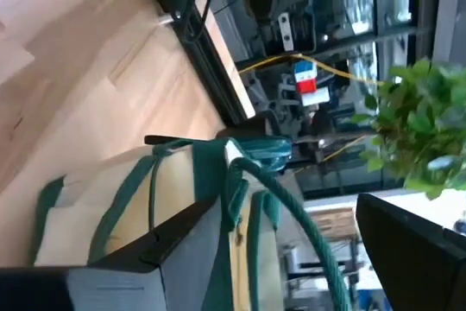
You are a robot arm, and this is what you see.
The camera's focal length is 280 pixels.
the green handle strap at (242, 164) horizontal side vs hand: left
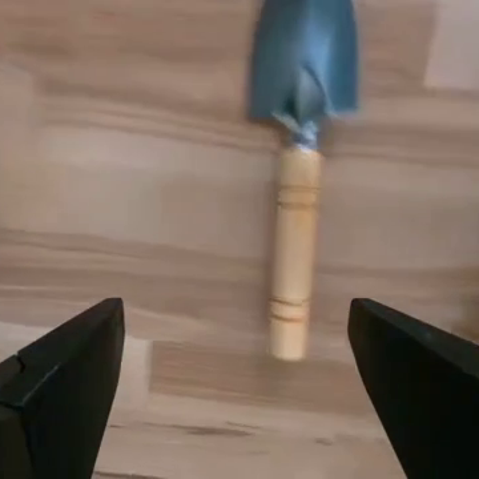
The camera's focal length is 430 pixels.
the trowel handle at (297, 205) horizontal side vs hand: right
